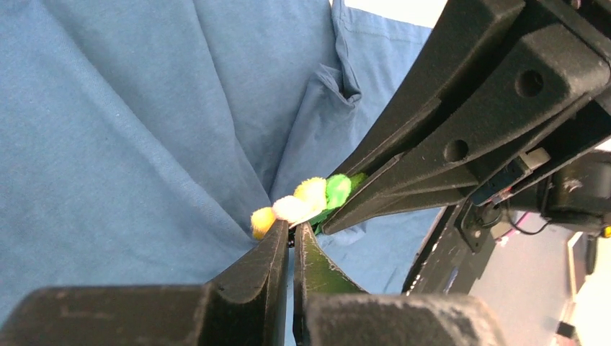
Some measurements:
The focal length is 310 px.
Q1. How far past the fingertips, in the pointing direction, is the cloth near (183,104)? Answer in centimetres.
A1. The remaining forward travel before the fingers are even with the cloth is 8.1 cm.

Q2. Should the TCP slide left or right to align with the cloth?
A2. The cloth lies to the gripper's left.

